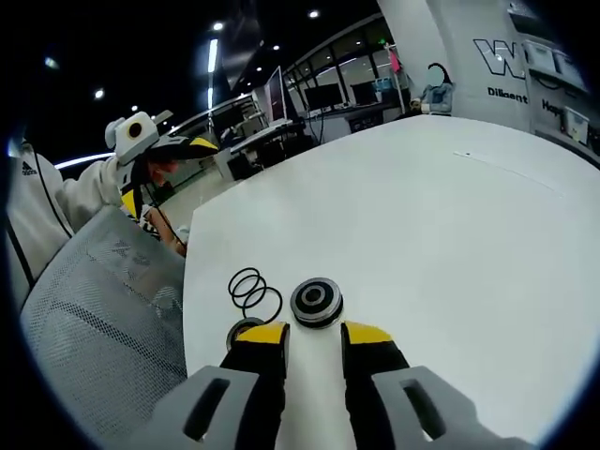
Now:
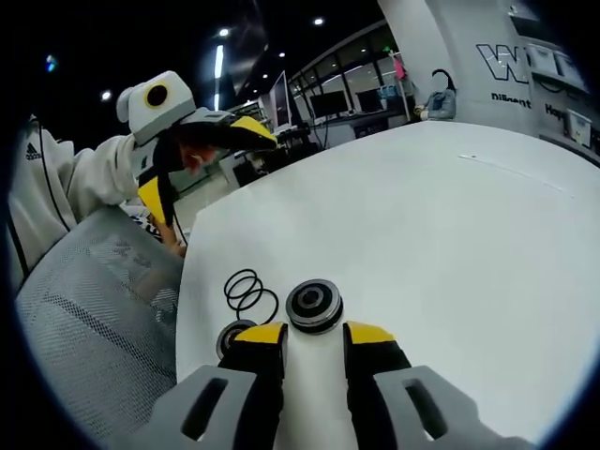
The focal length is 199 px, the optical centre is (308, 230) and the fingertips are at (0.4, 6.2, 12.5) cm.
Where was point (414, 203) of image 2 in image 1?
[410, 202]
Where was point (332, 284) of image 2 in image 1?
[333, 282]
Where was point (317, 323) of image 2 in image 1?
[320, 319]
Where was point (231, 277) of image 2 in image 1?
[234, 275]
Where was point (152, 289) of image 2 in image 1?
[153, 287]
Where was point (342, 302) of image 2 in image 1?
[342, 299]
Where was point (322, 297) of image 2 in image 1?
[324, 295]
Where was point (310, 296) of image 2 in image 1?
[313, 294]
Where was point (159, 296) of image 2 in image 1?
[160, 295]
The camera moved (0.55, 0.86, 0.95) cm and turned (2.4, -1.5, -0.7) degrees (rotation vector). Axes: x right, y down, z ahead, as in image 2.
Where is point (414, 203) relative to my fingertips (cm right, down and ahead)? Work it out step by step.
Same point in image 1: (410, 202)
Lens distortion: too large to triangulate
Depth ≈ 22.8 cm
Right of the camera ≈ 13.6 cm
Down from the camera ≈ -3.4 cm
From the fingertips = (right, down, depth) - fingertips = (13.6, -3.4, 22.8) - (0.4, 6.2, 12.5) = (13.2, -9.6, 10.3) cm
Is that point where the fingertips would close? no
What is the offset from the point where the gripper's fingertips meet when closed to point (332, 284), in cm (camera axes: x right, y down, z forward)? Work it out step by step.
Same point in image 1: (333, 282)
Lens distortion: small
Without the rotation = (333, 282) rotated by (-2.4, 1.5, 0.7) degrees = (338, 292)
Parallax in y = 292 - 284 = 8 px, too small to triangulate
Depth ≈ 14.2 cm
Right of the camera = (x - centre x) · depth / focal length = (332 - 308) · 14.2 / 199 = 1.7 cm
Down from the camera = (y - centre y) · depth / focal length = (284 - 230) · 14.2 / 199 = 3.9 cm
From the fingertips = (right, down, depth) - fingertips = (1.7, 3.9, 14.2) - (0.4, 6.2, 12.5) = (1.3, -2.3, 1.7) cm
Is that point where the fingertips would close? no
